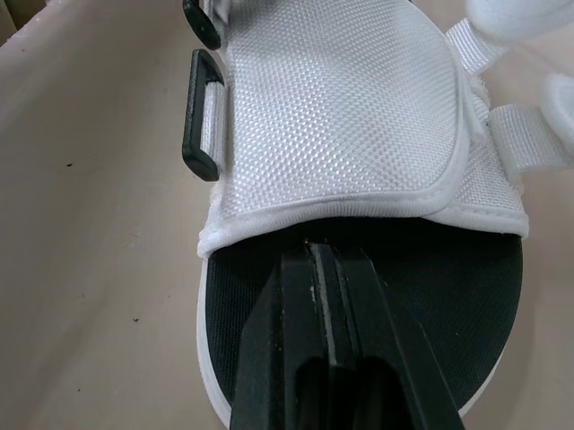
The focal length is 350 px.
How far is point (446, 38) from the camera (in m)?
0.122
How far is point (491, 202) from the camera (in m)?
0.104
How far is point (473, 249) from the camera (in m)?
0.106
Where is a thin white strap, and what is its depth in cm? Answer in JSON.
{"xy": [479, 51], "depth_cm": 11.9}
